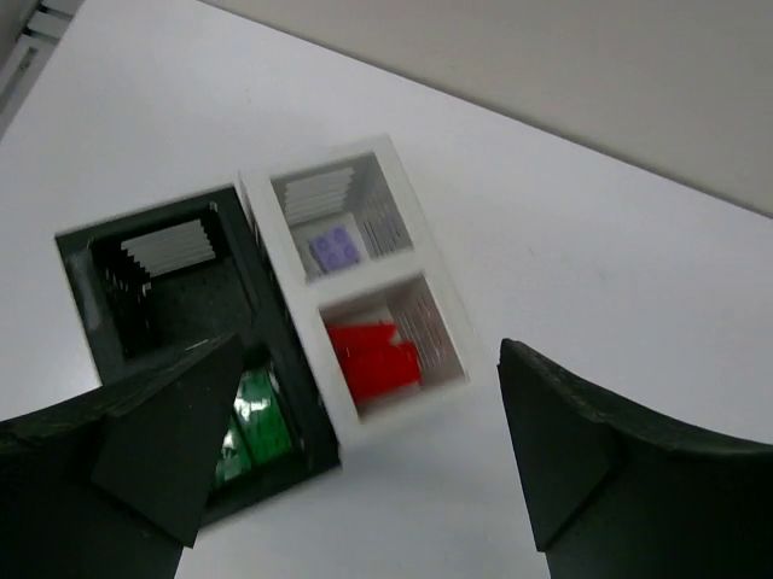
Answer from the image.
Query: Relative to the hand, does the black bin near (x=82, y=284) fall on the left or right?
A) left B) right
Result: A
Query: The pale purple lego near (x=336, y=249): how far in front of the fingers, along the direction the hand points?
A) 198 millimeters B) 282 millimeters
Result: A
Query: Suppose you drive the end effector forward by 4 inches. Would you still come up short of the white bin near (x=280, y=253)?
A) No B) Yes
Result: B
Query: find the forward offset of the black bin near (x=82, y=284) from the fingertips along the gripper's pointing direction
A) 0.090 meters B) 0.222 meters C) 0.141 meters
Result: A
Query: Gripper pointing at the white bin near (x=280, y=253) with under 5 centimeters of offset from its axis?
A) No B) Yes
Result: A
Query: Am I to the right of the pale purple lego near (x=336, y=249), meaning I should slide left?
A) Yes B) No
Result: A
